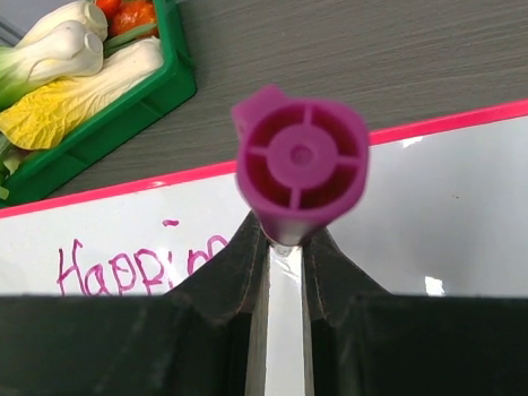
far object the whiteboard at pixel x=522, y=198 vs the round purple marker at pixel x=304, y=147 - the whiteboard
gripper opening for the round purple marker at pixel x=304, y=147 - 0.016m
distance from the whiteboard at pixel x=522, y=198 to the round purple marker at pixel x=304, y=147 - 0.138m
